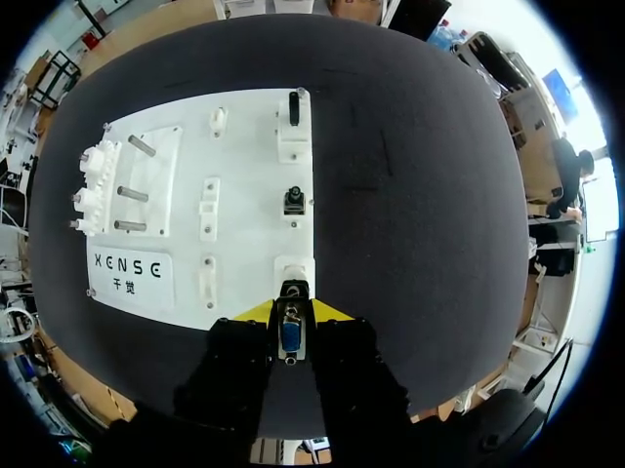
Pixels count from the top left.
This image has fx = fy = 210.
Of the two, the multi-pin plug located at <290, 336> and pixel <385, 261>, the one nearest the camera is the multi-pin plug located at <290, 336>.
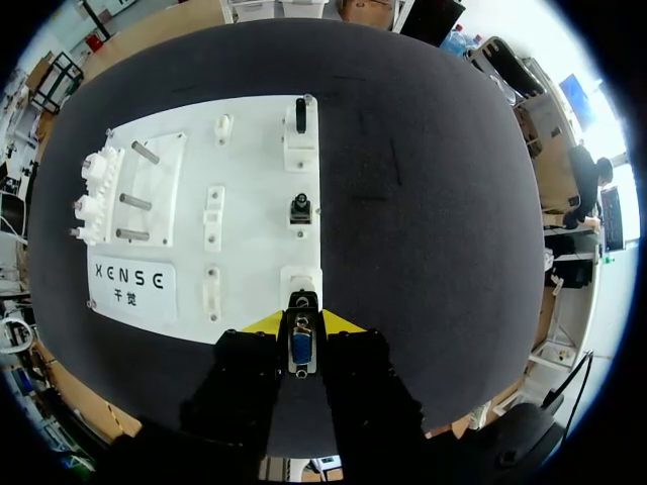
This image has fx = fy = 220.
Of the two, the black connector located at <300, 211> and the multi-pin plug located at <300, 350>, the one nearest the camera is the multi-pin plug.
